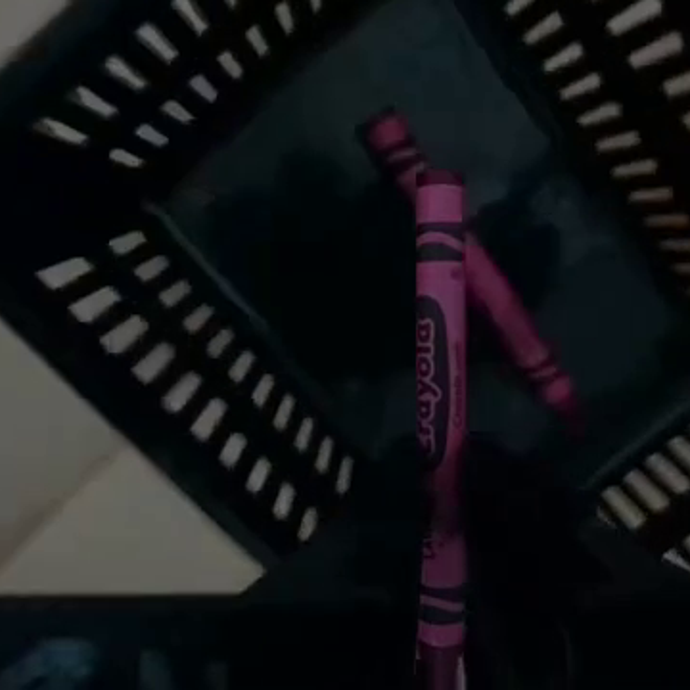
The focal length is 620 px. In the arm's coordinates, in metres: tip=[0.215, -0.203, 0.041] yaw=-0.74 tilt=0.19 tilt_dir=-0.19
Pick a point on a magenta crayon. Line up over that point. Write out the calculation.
Magenta crayon: pixel (451, 401)
Going straight down, the gripper lands at: (400, 381)
Gap right in the picture ≈ -0.002 m
Gap up in the picture ≈ 0.014 m, after correcting for the viewing angle (in raw pixels, the point is below the landing spot)
Picture right, in the arm's axes = (cos(yaw), sin(yaw)) = (cos(-0.74), sin(-0.74)) = (0.738, -0.674)
Picture up, in the arm's axes = (-sin(yaw), cos(yaw)) = (0.674, 0.738)
Move = gap right × picture right + gap up × picture up = -0.002 × (0.738, -0.674) + 0.014 × (0.674, 0.738) = (0.008, 0.012) m
New position = tip + move = (0.215, -0.203) + (0.008, 0.012) = (0.223, -0.191) m
Distance to move = √(0.008² + 0.012²) = 0.014 m
Lined up already (within 0.02 m)? 0.014 < 0.02, so yes
